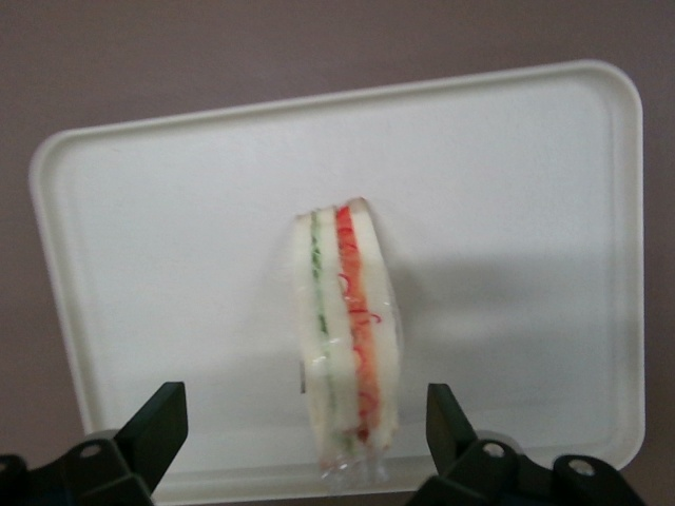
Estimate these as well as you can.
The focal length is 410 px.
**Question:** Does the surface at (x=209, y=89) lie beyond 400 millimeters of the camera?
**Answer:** nope

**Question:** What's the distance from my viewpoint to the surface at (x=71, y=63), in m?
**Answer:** ~0.259 meters

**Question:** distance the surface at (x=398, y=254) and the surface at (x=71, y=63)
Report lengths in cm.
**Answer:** ~24.2 centimeters

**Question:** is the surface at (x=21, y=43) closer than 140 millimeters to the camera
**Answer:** nope

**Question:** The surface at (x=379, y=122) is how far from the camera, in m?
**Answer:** ~0.253 meters

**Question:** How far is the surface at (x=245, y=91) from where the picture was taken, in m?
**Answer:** ~0.256 meters

